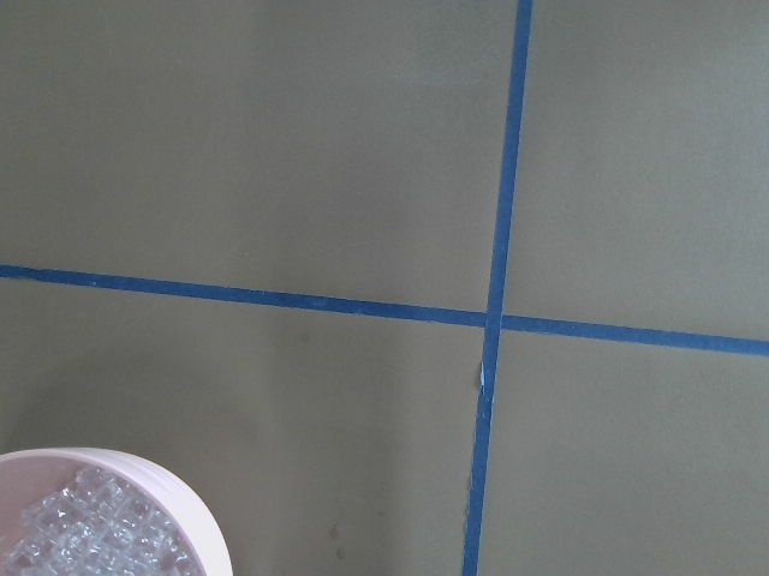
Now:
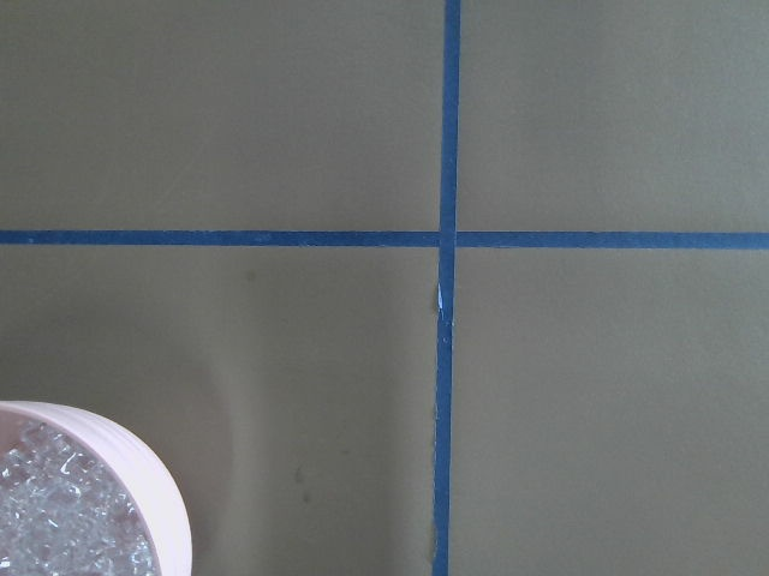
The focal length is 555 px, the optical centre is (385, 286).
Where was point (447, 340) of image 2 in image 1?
[486, 415]
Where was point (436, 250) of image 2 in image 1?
[482, 330]
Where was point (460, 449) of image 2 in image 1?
[490, 519]
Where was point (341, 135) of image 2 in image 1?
[402, 214]
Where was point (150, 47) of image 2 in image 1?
[227, 114]
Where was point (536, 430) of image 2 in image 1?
[563, 507]
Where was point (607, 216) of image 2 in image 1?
[643, 314]
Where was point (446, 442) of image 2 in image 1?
[477, 511]
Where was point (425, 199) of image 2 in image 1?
[476, 282]
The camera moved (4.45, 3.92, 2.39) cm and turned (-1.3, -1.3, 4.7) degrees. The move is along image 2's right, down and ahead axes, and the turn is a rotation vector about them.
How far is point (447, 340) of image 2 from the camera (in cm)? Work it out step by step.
Match in image 1: (486, 415)
Lens distortion: small
Corrected for the turn = (486, 415) rotated by (1.3, 1.3, -4.7) degrees = (508, 393)
Parallax in x = 508 - 447 = 61 px
Pixels from centre = 508 - 385 = 123 px
Depth = (focal length × move right - pixels from centre × move ahead) / parallax = (555 × 4.45 - 123 × 2.39) / 61 = (2469.75 - 293.97) / 61 = 2175.78 / 61 = 35.7 cm
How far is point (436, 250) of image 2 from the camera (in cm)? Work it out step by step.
Match in image 1: (482, 330)
Lens distortion: small
Corrected for the turn = (482, 330) rotated by (1.3, 1.3, -4.7) degrees = (498, 309)
Parallax in x = 498 - 436 = 62 px
Pixels from centre = 498 - 385 = 113 px
Depth = (focal length × move right - pixels from centre × move ahead) / parallax = (555 × 4.45 - 113 × 2.39) / 62 = (2469.75 - 270.07) / 62 = 2199.68 / 62 = 35.5 cm
